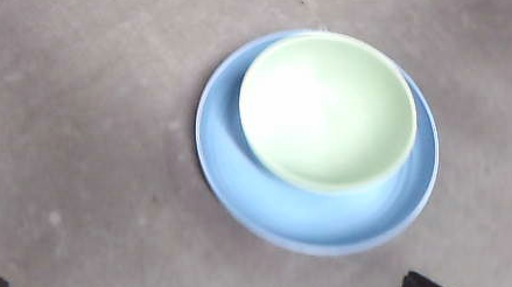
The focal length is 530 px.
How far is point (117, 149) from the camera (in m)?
0.450
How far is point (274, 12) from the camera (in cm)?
51.2
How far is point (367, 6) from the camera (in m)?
0.520
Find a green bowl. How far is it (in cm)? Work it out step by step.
Pixel: (324, 103)
Edge pixels: (307, 34), (347, 188)
Apparent size = sqrt((347 - 307)^2 + (188 - 34)^2) = 159 px
True size ≈ 12.9 cm
Depth = focal length * true size / apparent size = 530 * 12.9 / 159 = 43.0 cm
